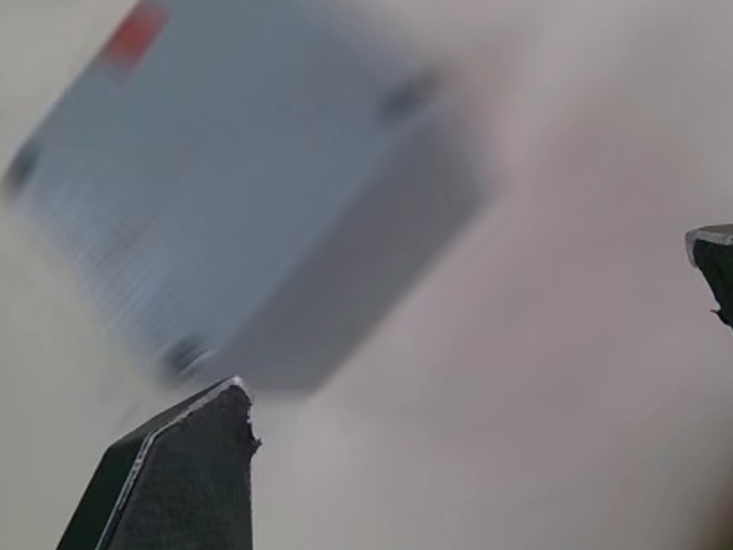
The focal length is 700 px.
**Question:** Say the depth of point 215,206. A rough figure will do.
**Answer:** 0.14 m.

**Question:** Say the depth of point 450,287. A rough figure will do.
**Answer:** 0.18 m.

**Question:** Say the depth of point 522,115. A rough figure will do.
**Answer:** 0.18 m.

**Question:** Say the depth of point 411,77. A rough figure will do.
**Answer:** 0.14 m.

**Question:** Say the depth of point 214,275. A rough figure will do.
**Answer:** 0.13 m.

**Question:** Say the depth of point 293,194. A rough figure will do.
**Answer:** 0.13 m.

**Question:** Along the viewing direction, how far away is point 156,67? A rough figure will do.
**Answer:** 0.14 m.

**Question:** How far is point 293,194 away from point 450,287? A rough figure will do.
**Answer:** 0.06 m.

